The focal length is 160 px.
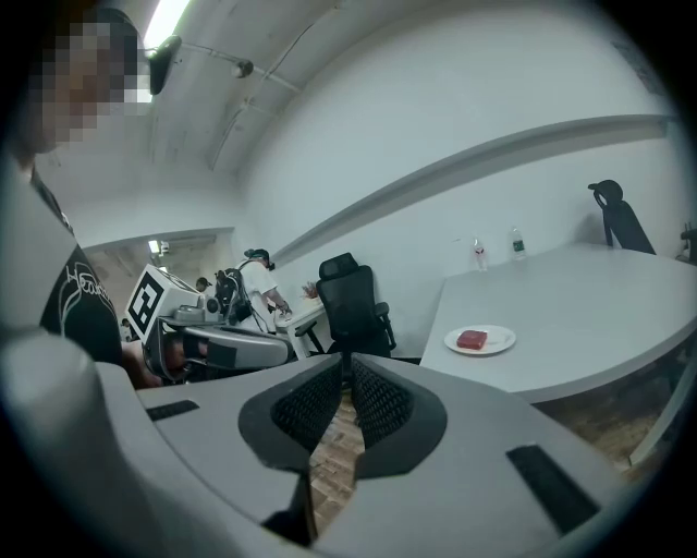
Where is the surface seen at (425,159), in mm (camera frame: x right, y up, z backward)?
(482, 733, -846)

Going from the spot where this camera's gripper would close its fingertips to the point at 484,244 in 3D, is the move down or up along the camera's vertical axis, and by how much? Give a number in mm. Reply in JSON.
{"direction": "up", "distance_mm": 263}

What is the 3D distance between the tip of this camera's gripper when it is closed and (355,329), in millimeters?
1313

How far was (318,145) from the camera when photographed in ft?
4.093

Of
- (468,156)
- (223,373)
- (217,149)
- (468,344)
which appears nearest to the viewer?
(223,373)

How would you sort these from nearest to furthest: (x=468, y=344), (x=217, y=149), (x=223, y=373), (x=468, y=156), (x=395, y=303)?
(x=223, y=373) → (x=468, y=344) → (x=468, y=156) → (x=395, y=303) → (x=217, y=149)

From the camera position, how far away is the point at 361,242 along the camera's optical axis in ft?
4.567

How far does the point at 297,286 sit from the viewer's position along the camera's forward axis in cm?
199.6

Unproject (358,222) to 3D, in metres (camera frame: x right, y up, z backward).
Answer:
(0.091, 0.460, -1.361)

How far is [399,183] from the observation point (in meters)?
1.032

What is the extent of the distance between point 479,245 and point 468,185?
40.0 cm

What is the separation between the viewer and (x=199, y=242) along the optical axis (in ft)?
11.792

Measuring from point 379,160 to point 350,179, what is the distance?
26.7cm

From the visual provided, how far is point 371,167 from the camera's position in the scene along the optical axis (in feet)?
3.450

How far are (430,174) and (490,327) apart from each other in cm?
106.1

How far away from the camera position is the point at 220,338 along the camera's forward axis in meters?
0.119

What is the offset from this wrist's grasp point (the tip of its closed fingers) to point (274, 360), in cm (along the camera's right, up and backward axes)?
(-6.0, -2.3, -2.7)

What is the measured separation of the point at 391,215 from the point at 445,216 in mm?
396

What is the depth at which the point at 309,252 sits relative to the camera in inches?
69.37

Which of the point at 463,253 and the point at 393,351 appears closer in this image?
the point at 463,253

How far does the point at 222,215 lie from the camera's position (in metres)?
1.950

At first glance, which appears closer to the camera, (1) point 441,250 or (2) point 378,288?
(1) point 441,250

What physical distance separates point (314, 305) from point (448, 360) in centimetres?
143.8

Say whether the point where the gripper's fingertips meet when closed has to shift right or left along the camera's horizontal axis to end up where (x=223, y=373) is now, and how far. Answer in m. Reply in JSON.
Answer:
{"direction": "left", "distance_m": 0.116}

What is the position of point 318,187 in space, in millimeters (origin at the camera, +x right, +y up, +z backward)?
(-263, 790, -1346)
